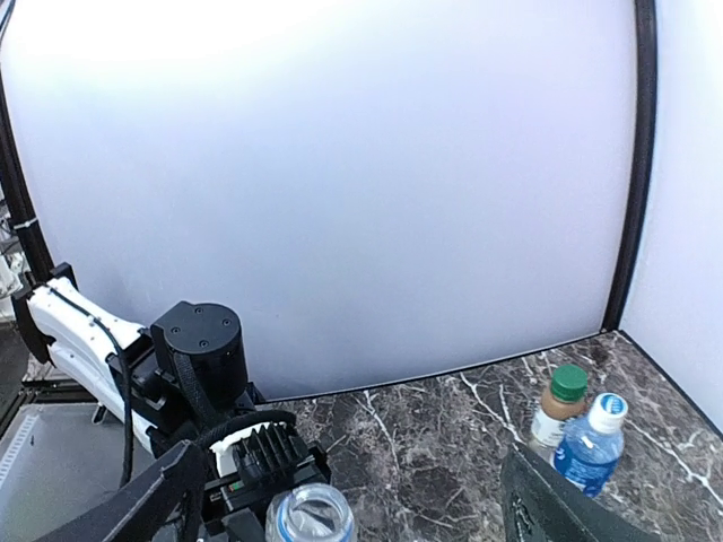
Does the blue-labelled capped bottle @ [592, 443] lie more than 0.72 m away from the gripper's fingertips in a direct line?
A. Yes B. No
Answer: B. No
Based on the image, should the gripper go left or right to retreat from the green cap @ [569, 381]?
A. left B. right
Answer: A. left
